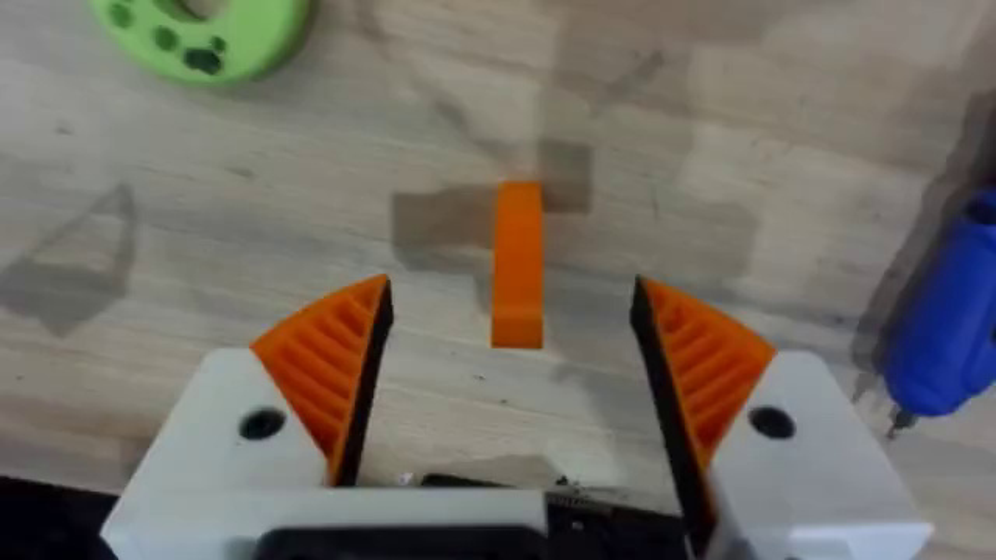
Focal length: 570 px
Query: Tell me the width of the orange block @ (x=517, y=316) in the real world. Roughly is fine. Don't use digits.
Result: two centimetres
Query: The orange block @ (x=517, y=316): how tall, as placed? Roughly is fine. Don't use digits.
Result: nine centimetres
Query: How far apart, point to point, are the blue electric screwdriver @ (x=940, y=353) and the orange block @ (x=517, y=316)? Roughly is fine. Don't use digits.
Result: twenty-two centimetres
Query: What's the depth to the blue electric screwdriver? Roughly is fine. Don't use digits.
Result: twenty-eight centimetres
